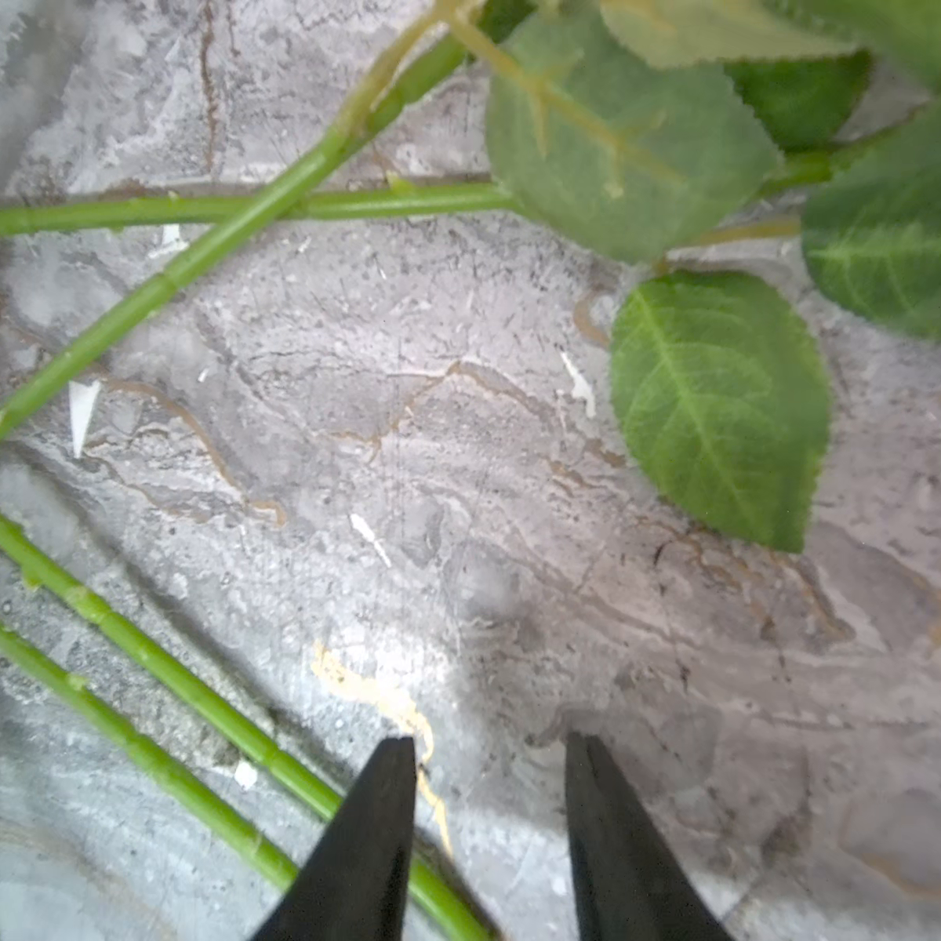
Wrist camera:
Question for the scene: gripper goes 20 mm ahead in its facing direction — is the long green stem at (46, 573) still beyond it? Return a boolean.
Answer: True
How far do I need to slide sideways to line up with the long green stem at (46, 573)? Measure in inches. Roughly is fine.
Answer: 4 to the left
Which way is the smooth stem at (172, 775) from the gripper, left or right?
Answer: left
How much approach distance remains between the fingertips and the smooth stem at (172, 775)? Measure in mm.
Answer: 17
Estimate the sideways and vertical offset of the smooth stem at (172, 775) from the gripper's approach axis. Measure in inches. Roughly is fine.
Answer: 3 to the left, 1 down
